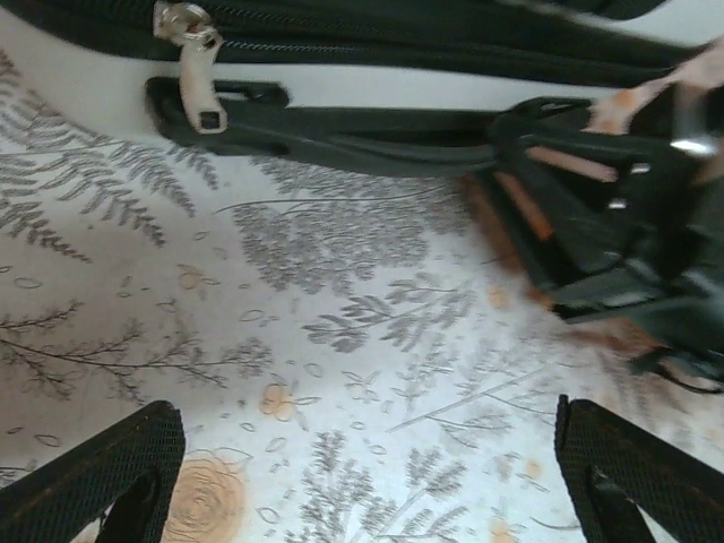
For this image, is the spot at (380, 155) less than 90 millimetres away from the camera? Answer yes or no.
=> no
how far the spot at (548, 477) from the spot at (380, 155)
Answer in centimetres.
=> 20 centimetres
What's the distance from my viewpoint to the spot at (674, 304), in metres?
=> 0.17 metres
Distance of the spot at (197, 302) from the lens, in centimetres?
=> 19 centimetres
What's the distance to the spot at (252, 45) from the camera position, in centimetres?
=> 13 centimetres
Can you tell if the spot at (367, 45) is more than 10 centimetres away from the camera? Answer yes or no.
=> yes
